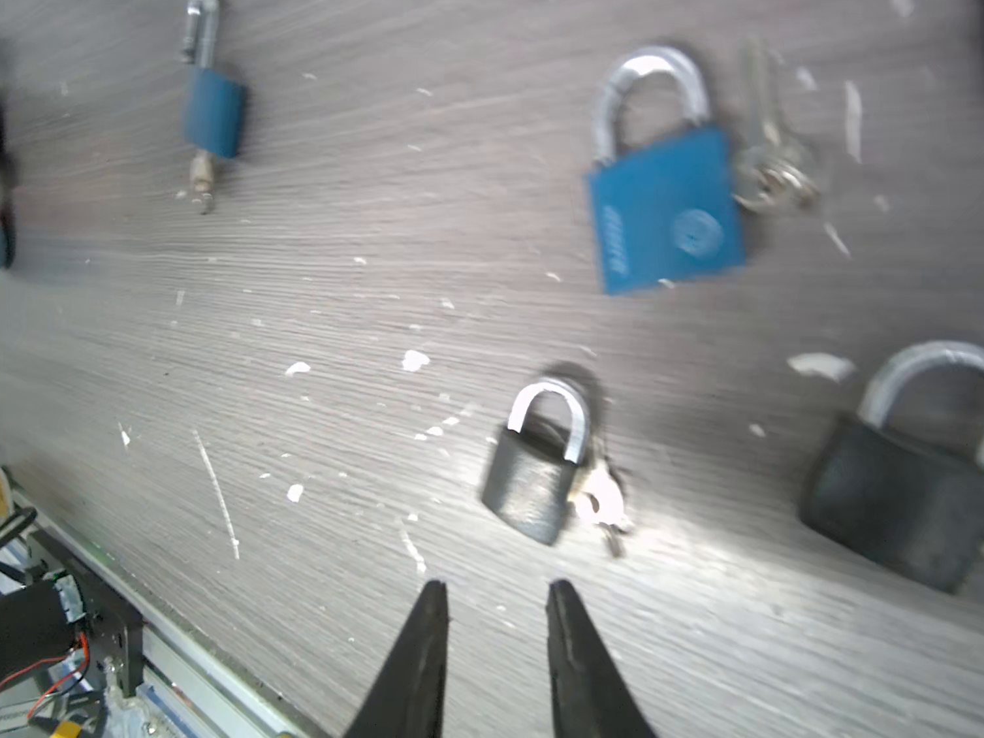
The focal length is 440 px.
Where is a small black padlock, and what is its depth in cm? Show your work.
Location: (535, 464)
Opposite edges: (497, 444), (577, 469)
Size in the image = sqrt((577 - 497)**2 + (469 - 444)**2) = 84 px
Actual size ~ 2.9 cm
Depth = focal length * actual size / size in the image = 440 * 2.9 / 84 = 15.2 cm
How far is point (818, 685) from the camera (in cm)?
12.0
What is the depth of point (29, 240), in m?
0.384
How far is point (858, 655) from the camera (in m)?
0.115
